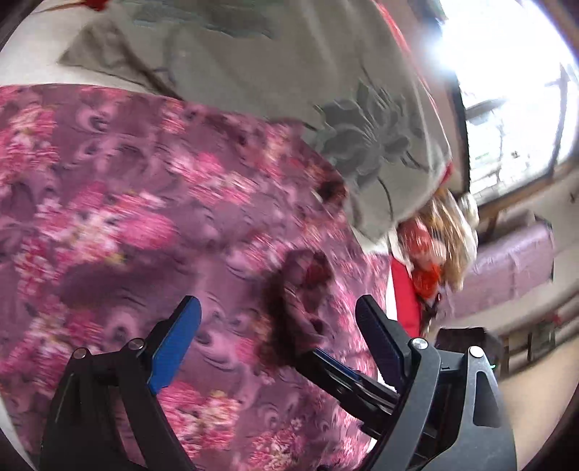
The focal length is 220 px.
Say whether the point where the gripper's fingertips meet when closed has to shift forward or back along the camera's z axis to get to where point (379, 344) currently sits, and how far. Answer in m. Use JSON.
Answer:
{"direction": "back", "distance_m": 0.049}

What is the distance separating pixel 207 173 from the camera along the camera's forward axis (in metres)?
0.15

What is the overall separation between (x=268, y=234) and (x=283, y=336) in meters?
0.08

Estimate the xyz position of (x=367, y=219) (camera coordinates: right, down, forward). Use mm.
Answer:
(163, -32, 394)

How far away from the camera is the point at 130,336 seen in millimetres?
86

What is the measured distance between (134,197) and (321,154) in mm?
215

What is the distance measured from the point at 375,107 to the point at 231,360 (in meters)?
0.31

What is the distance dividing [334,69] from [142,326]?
278mm

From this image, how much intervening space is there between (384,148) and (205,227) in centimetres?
27.8

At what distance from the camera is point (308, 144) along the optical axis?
0.790 ft

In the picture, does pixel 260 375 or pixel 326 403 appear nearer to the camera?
pixel 260 375

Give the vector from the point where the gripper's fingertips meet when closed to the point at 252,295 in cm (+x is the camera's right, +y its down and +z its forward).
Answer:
(-1.9, 0.6, 2.3)

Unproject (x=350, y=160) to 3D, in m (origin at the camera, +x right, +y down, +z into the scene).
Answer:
(0.095, -0.103, 0.278)

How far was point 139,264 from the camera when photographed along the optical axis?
0.313 ft

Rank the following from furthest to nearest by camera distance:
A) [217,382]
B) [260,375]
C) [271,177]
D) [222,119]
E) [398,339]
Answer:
[271,177] → [222,119] → [260,375] → [217,382] → [398,339]

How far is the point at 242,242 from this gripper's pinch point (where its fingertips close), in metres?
0.05

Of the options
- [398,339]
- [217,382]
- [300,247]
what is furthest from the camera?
[300,247]

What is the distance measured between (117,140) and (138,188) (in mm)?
44

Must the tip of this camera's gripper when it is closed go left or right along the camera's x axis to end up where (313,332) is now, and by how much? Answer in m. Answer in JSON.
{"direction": "right", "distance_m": 0.025}

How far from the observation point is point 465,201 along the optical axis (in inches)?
32.31

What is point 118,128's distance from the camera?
0.11 m

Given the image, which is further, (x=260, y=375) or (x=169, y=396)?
(x=260, y=375)

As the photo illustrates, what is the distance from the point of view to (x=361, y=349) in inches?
10.87

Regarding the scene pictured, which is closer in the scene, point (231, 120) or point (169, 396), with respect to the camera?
point (169, 396)

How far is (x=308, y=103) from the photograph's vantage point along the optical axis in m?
0.21

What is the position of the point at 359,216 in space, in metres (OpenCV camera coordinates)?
(0.142, -0.037, 0.381)

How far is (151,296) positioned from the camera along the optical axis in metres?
0.10
